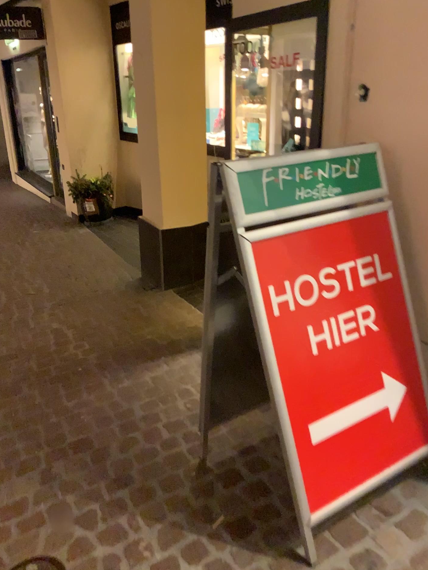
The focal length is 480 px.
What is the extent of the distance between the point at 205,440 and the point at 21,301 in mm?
2312

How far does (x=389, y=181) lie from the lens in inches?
65.2

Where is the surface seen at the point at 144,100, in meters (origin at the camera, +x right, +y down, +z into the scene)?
(-0.48, -1.26, 3.26)

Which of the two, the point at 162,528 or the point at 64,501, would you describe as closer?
the point at 162,528

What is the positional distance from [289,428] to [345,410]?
0.71 feet

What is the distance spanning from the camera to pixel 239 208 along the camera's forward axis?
1.29m

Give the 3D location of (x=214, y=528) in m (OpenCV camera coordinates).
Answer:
(0.00, 0.80, 1.59)

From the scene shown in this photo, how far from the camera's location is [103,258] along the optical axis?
4710 mm

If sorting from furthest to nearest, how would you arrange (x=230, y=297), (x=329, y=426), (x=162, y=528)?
1. (x=230, y=297)
2. (x=162, y=528)
3. (x=329, y=426)

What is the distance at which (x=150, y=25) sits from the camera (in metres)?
3.04

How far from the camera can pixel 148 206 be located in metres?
3.52

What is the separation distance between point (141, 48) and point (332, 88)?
1.84 meters

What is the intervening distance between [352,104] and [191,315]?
1.92m

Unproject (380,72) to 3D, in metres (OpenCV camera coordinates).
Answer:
(0.56, -0.71, 1.60)

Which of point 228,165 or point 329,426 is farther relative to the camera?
point 329,426

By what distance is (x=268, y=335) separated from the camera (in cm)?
133

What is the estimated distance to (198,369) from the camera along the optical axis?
2551mm

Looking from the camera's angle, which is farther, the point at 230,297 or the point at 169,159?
the point at 169,159

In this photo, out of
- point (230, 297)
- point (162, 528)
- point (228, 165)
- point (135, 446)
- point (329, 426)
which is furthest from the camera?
point (230, 297)

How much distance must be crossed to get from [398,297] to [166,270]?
2322 mm

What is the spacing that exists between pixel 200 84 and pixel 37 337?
6.78ft

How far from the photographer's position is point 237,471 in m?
1.85

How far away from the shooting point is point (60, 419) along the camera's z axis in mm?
2246
